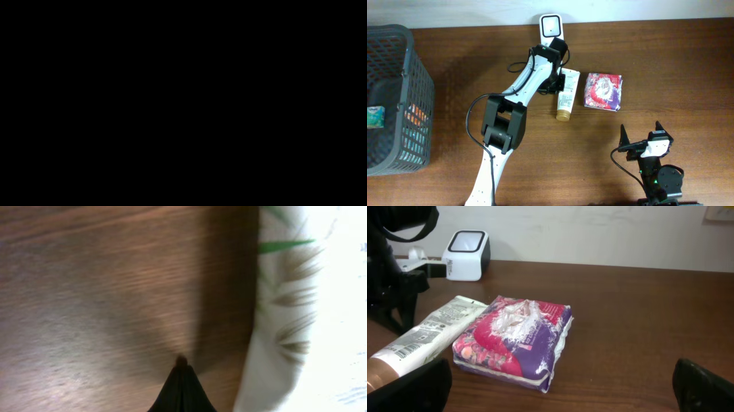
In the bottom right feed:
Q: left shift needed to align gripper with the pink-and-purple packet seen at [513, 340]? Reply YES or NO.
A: YES
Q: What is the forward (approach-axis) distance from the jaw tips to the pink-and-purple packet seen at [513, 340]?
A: Still 0.143 m.
